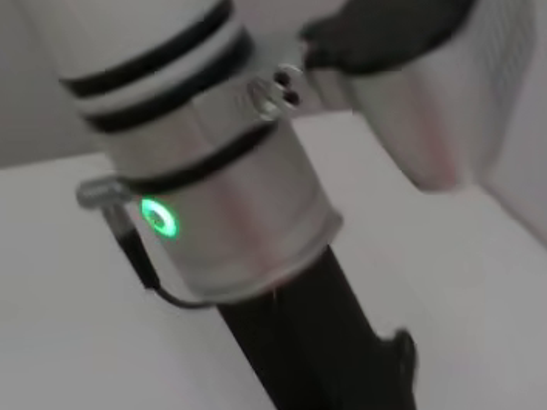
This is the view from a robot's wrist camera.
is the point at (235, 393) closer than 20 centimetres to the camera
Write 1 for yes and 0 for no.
0

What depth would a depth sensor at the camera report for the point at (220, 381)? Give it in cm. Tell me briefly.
The camera is 54.5 centimetres from the point at (220, 381).

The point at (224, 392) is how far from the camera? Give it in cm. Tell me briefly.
53.8 centimetres from the camera.

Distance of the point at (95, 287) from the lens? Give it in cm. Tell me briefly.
Its depth is about 61.5 centimetres.

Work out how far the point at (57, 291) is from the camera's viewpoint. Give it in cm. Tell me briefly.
Depth: 60.9 centimetres.

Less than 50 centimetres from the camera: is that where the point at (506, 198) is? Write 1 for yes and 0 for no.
0

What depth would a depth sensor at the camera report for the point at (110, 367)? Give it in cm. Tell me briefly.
I'd say 55.3 centimetres.

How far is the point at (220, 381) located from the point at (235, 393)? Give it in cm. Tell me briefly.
My estimate is 1.4 centimetres.

